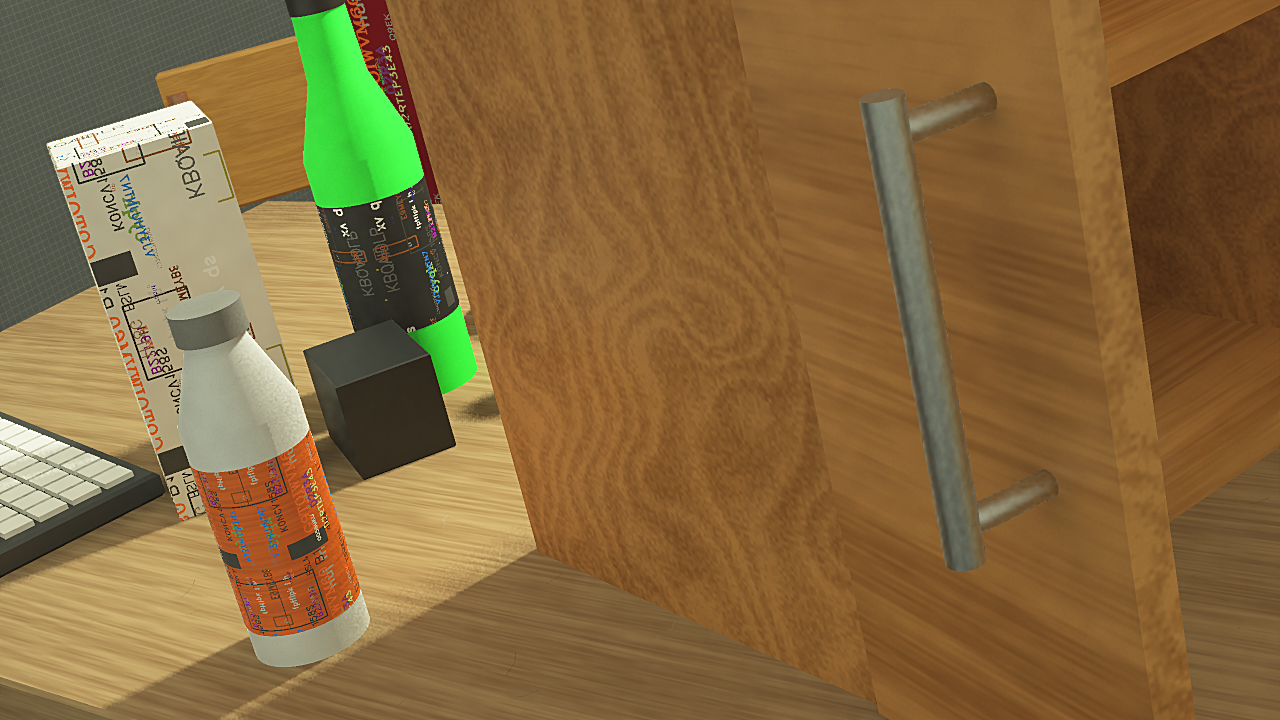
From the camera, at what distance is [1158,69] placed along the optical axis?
0.820 m

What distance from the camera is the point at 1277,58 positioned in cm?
76.9

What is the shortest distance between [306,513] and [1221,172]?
419 mm

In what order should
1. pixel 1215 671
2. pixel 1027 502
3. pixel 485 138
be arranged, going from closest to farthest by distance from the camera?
pixel 1027 502 < pixel 1215 671 < pixel 485 138

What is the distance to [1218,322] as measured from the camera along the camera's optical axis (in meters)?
0.844

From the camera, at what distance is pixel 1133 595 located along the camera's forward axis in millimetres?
483

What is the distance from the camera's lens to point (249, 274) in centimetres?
91.8

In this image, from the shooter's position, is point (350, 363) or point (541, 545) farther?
point (350, 363)

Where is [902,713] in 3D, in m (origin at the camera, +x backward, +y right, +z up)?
(-0.626, 0.088, -0.118)

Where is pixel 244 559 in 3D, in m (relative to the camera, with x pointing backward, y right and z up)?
(-0.756, -0.160, -0.081)

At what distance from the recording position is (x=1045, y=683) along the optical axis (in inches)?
21.15

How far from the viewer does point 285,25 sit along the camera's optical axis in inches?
190.15

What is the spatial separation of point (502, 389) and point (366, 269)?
0.234 metres

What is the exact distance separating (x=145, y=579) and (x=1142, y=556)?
54.8 cm

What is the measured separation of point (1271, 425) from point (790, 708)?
240 mm

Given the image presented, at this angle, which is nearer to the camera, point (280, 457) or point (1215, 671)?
point (1215, 671)

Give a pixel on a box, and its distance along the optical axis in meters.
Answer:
(380,398), 0.928 meters

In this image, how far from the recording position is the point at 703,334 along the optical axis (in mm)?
646
